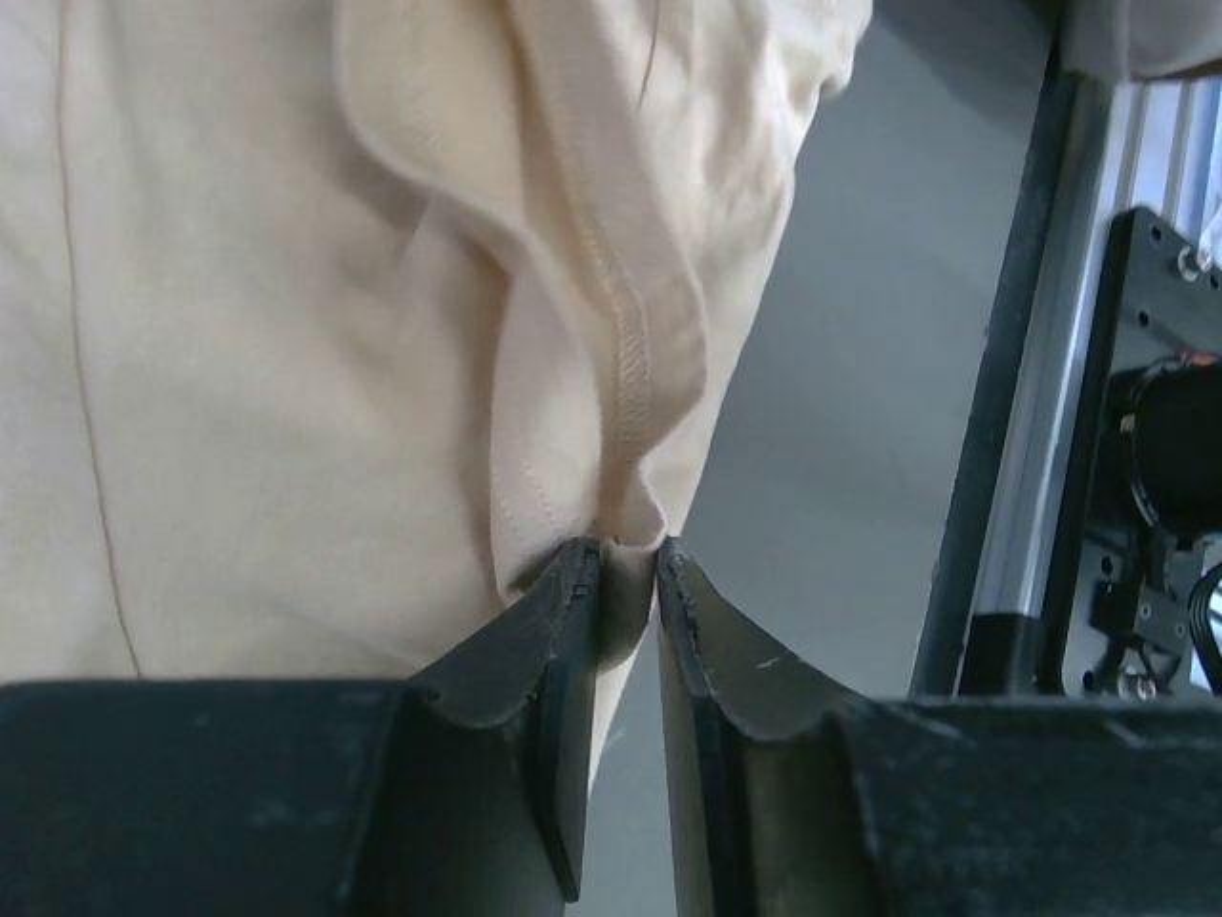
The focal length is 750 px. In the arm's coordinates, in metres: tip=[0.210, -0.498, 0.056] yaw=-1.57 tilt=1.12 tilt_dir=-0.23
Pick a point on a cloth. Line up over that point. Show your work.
Cloth: pixel (384, 285)
Going straight down, the gripper lands at: (625, 555)
Offset right in the picture ≈ -0.047 m
Offset up in the picture ≈ 0.060 m
Picture right, in the arm's axes = (cos(yaw), sin(yaw)) = (cos(-1.57), sin(-1.57)) = (0.001, -1.000)
Picture up, in the arm's axes = (-sin(yaw), cos(yaw)) = (1.000, 0.001)
Move = offset right × picture right + offset up × picture up = -0.047 × (0.001, -1.000) + 0.060 × (1.000, 0.001) = (0.060, 0.047) m
Target = tip + move = (0.210, -0.498) + (0.060, 0.047) = (0.270, -0.451) m
Distance to move = √(0.060² + 0.047²) = 0.076 m
Lined up to begin with (within 0.02 m)? 0.076 ≥ 0.02, so no
